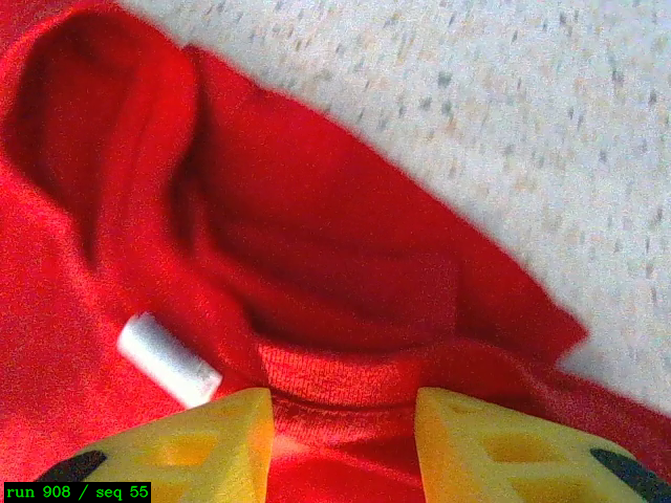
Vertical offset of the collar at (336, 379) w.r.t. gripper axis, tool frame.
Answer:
0.4 centimetres up
